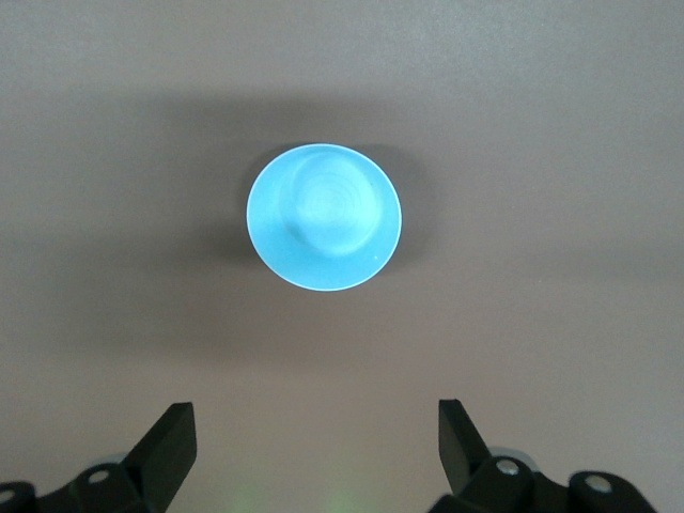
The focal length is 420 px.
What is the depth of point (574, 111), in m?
0.320
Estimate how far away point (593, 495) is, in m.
0.091
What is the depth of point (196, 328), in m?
0.422
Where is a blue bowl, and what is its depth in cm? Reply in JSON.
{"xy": [324, 216], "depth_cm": 36.5}
